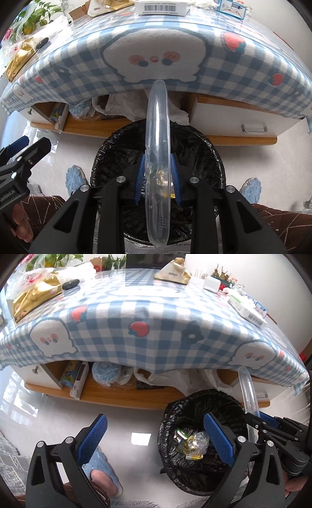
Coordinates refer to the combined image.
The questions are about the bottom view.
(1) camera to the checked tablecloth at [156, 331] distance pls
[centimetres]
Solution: The camera is 12.6 cm from the checked tablecloth at [156, 331].
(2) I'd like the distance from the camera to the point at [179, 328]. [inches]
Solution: Around 4.8 in.
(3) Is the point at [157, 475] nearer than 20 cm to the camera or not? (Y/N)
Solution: N
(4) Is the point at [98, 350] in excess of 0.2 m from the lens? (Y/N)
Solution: N
